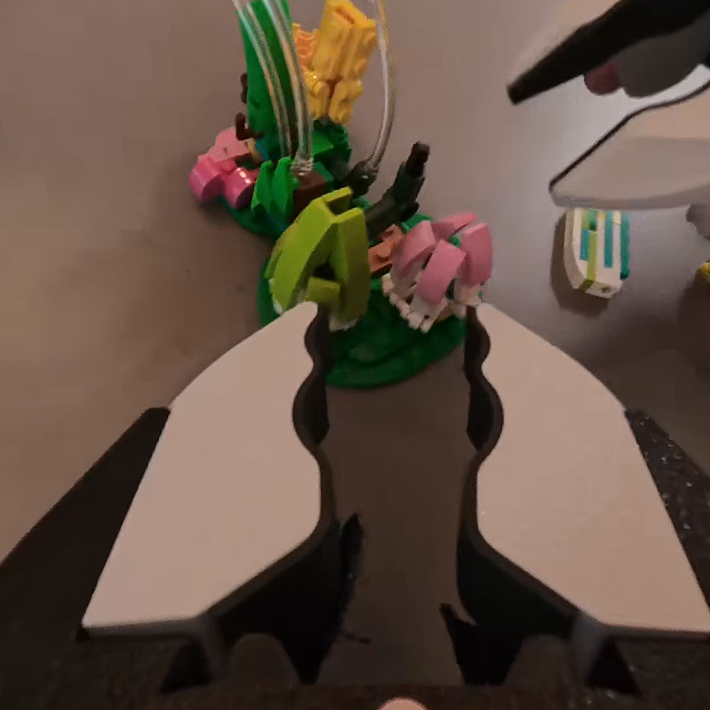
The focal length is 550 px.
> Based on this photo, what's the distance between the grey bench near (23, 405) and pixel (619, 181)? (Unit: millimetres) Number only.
162
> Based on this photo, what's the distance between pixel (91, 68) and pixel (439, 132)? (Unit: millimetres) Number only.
137
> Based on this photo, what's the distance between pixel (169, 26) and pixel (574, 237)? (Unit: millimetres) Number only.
187
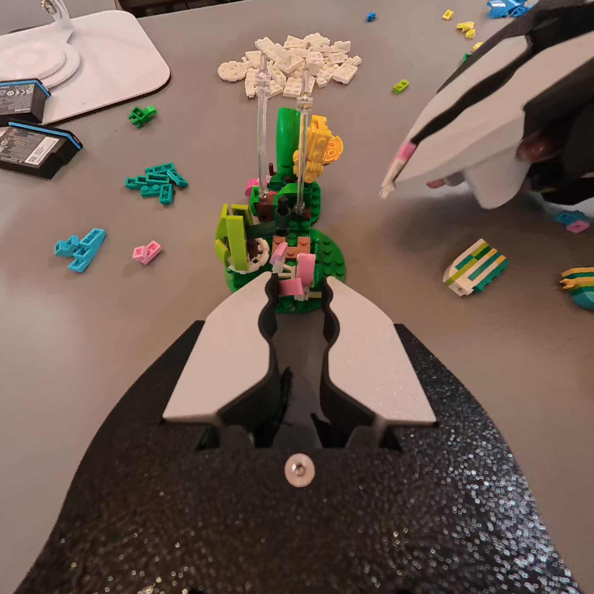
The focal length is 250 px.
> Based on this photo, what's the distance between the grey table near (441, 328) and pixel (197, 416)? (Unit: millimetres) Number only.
146
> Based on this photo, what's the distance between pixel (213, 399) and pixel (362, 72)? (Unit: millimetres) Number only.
328
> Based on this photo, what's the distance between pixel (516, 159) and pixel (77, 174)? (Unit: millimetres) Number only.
300
